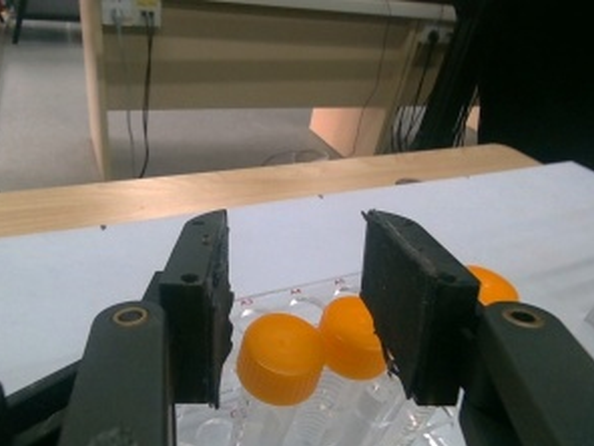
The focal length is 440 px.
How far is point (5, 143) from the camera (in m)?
1.88
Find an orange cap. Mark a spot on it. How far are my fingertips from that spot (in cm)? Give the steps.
Where the fingertips would meet: pixel (291, 248), depth ≈ 11.2 cm
Orange cap: pixel (279, 356), depth ≈ 10.2 cm
Ahead = object depth - fingertip depth = 10.2 - 11.2 = -1.0 cm
Right of the fingertips ≈ -0.3 cm
Down from the fingertips ≈ 2.5 cm
Straight-line distance = sqrt(ahead^2 + right^2 + down^2) = sqrt((-1.0)^2 + (-0.3)^2 + 2.5^2) = 2.7 cm
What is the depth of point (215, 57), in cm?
145.2
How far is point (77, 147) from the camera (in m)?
1.93
